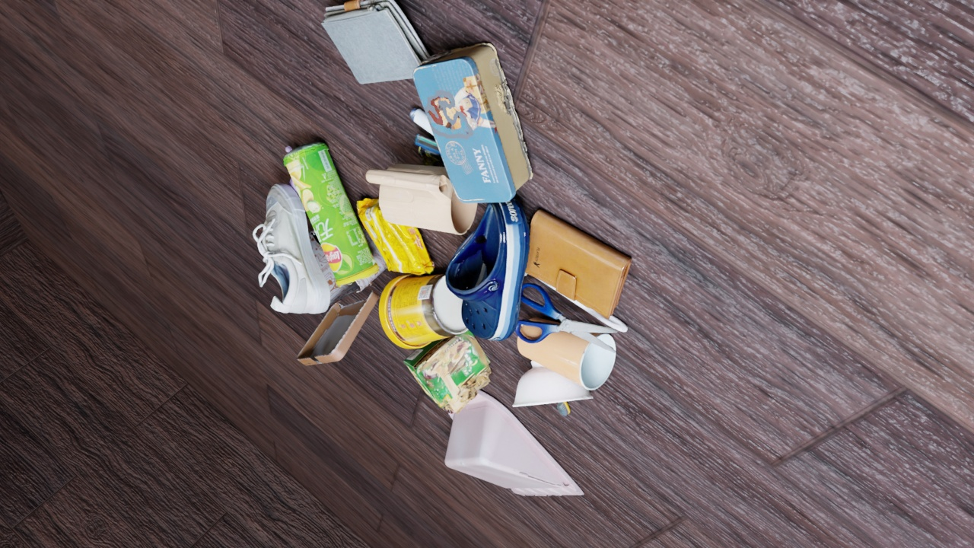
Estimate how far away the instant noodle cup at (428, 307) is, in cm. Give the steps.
Opposite edges: (378, 311), (461, 311)
Actual size across the line of sight ~ 12.9 cm
Apparent size = 461 - 378 = 83 px
Focal length ~ 700 px
Depth = focal length * actual size / apparent size = 700 * 12.9 / 83 = 108.8 cm
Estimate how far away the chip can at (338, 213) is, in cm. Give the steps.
Opposite edges: (302, 145), (359, 279)
Actual size across the line of sight ~ 22.4 cm
Apparent size = sqrt((359 - 302)**2 + (279 - 145)**2) = 146 px
Depth = focal length * actual size / apparent size = 700 * 22.4 / 146 = 107.4 cm
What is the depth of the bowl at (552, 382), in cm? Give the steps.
Opposite edges: (513, 404), (593, 396)
Actual size across the line of sight ~ 11.8 cm
Apparent size = sqrt((593 - 513)**2 + (404 - 396)**2) = 80 px
Depth = focal length * actual size / apparent size = 700 * 11.8 / 80 = 103.2 cm
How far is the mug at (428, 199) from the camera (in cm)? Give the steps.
Opposite edges: (379, 188), (477, 205)
Actual size across the line of sight ~ 12.6 cm
Apparent size = sqrt((477 - 379)**2 + (205 - 188)**2) = 99 px
Depth = focal length * actual size / apparent size = 700 * 12.6 / 99 = 89.1 cm
